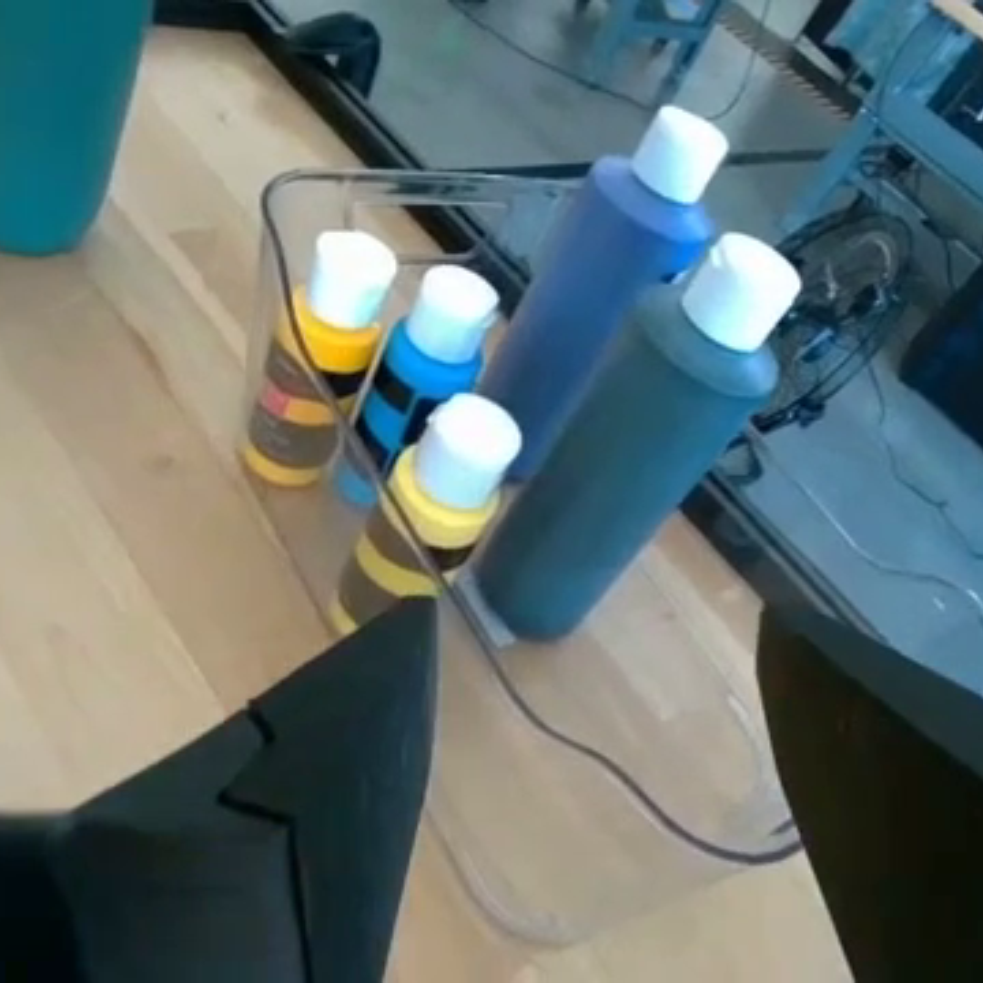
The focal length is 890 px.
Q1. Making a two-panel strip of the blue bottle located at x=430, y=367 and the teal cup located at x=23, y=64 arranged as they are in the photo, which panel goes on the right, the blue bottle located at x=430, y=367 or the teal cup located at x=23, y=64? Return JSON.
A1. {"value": "the blue bottle"}

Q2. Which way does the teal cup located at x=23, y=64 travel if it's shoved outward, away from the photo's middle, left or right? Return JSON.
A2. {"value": "left"}

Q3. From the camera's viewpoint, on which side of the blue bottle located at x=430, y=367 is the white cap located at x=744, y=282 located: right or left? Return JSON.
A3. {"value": "right"}

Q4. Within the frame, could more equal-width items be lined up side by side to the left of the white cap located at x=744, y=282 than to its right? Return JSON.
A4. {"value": "yes"}

